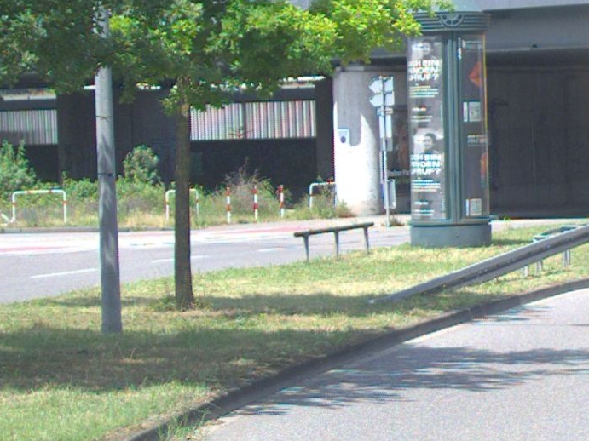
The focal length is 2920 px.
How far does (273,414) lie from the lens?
21.3 m

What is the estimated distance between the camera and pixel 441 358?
27959 millimetres

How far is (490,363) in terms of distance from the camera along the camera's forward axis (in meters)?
27.5

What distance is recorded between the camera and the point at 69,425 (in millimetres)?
18276

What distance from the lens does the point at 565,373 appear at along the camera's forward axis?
86.1ft

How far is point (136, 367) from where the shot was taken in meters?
24.0

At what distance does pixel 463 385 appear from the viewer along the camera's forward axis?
80.4 feet

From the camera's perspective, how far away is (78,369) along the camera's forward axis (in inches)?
938

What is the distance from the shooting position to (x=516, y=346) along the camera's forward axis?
3012 cm
